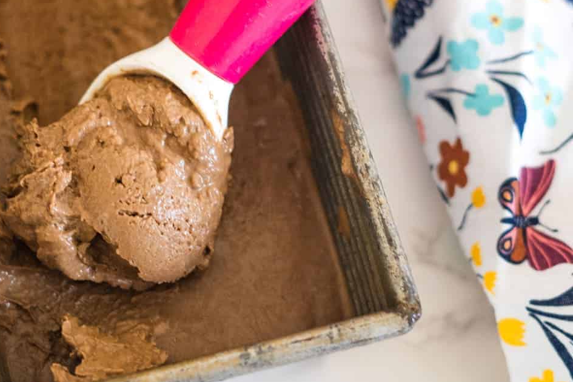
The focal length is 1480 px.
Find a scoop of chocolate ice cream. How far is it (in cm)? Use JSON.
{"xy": [122, 187], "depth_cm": 37.7}
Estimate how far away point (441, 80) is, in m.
0.418
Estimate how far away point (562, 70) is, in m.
0.415
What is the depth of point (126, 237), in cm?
37.6
